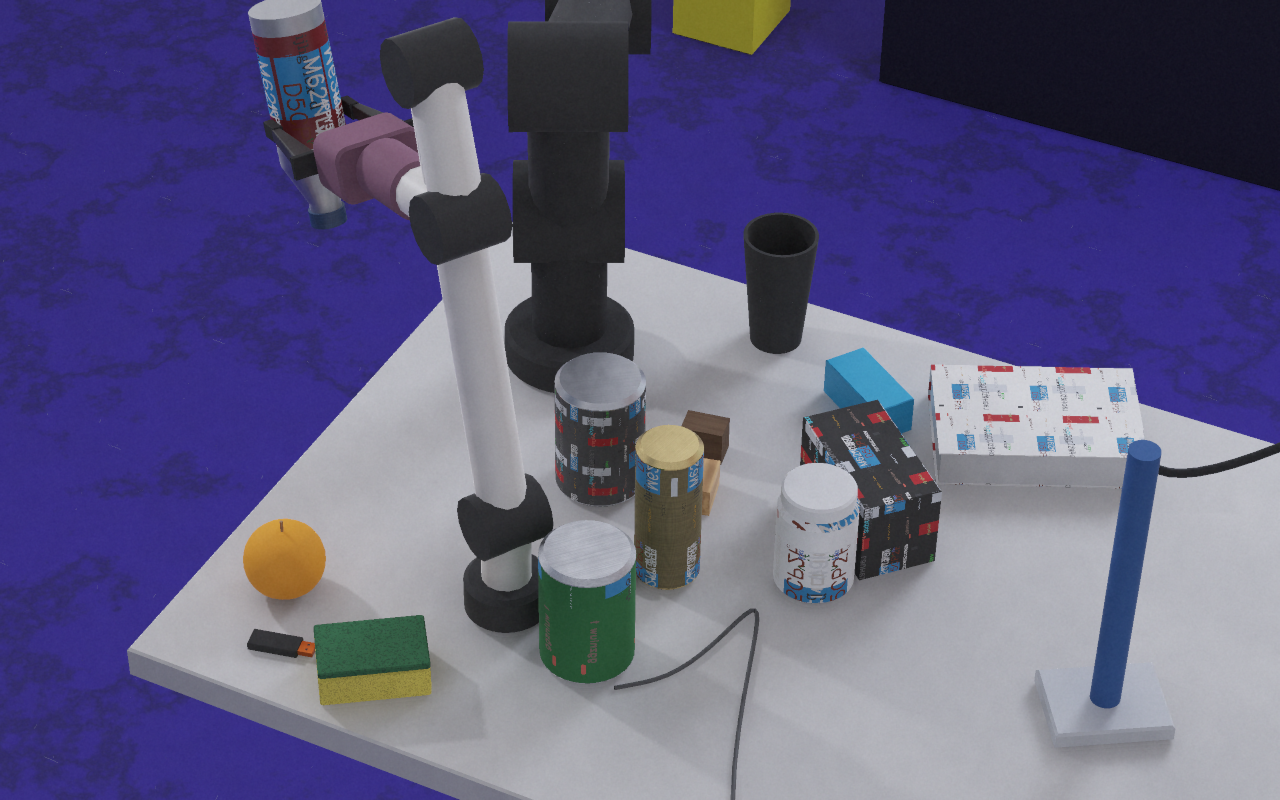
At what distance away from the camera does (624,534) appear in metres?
2.201

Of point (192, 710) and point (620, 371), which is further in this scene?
point (192, 710)

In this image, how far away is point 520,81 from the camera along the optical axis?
222.9 centimetres

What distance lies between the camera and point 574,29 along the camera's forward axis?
2.246 meters

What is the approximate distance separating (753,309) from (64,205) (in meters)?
1.703

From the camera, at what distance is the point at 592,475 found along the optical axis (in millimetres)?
2364

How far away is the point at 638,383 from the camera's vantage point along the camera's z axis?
2341 mm

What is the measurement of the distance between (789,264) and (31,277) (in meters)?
1.656

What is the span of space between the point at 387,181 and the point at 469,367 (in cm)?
15.0

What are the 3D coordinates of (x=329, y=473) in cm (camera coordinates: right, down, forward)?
(-25.9, 6.1, 241.9)

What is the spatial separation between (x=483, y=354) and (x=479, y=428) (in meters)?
0.062

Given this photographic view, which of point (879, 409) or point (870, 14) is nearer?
point (879, 409)

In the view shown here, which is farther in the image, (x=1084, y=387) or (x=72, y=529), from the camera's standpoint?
(x=72, y=529)

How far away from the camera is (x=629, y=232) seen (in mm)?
3938

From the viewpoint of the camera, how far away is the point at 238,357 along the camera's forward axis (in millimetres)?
3719

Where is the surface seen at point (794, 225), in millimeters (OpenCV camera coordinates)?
(134, -151, 2521)

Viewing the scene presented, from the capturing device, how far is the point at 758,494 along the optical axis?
94.70 inches
